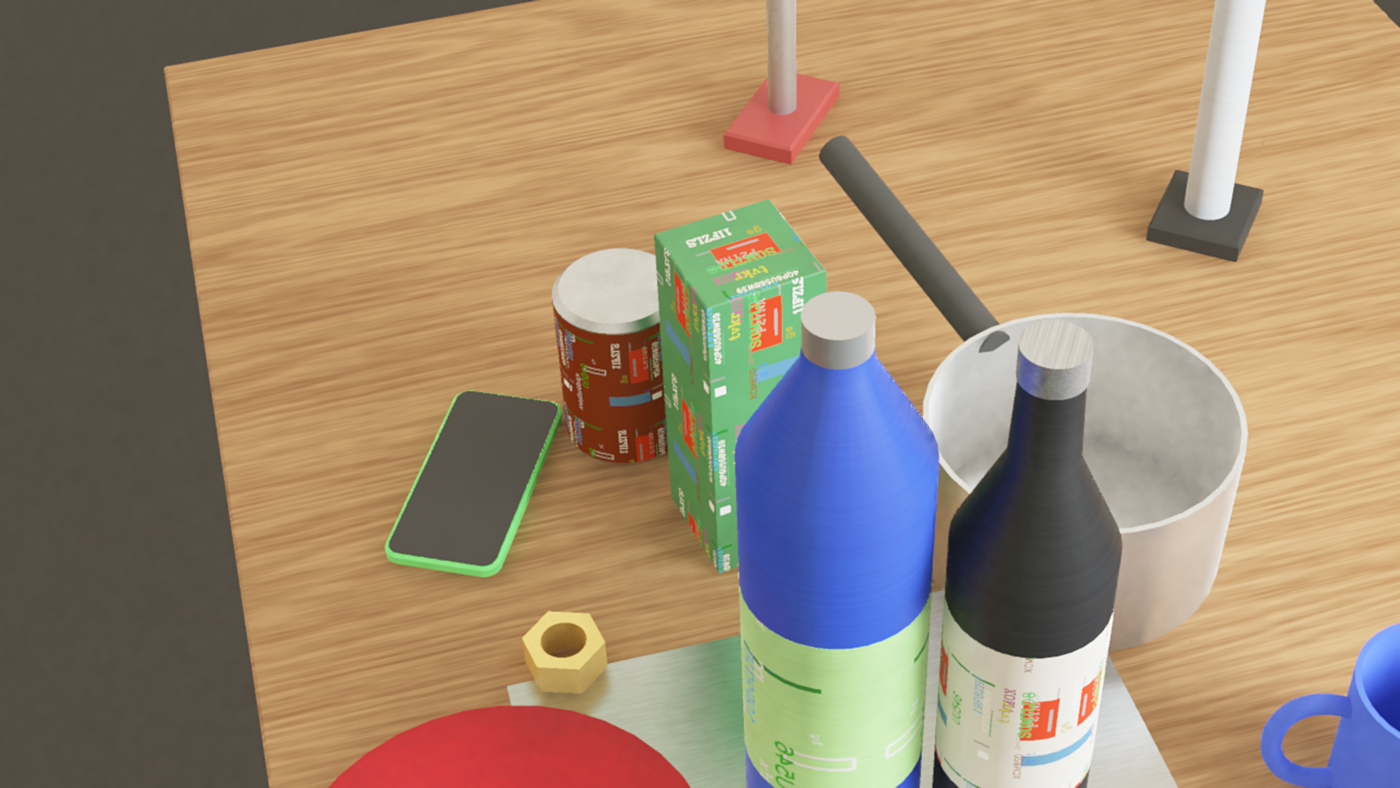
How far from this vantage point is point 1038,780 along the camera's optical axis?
3.181 feet

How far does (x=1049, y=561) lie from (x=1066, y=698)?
0.09 metres

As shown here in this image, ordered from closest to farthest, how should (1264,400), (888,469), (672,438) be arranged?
1. (888,469)
2. (672,438)
3. (1264,400)

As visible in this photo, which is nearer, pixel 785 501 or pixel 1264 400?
pixel 785 501

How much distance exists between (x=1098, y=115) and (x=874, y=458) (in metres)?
0.68

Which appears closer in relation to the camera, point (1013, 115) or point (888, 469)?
point (888, 469)

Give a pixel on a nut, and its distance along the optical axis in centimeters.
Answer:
[562, 636], 111.3 centimeters

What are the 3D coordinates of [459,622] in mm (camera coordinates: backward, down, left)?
(-1135, 125, 132)

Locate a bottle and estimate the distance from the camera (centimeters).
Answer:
(835, 564), 87.3 centimeters

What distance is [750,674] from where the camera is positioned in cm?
96.1

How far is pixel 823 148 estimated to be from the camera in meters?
1.24

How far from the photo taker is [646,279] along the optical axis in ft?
3.85

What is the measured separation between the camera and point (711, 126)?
1467 millimetres

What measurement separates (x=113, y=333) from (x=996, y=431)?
1.62m

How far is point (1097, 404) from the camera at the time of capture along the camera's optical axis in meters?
1.20

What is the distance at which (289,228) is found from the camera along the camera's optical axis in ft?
4.59

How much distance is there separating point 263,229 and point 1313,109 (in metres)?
0.73

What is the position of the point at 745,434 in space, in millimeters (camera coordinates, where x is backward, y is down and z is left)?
(-888, 17, -20)

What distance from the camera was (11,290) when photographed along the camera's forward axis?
2.62 meters
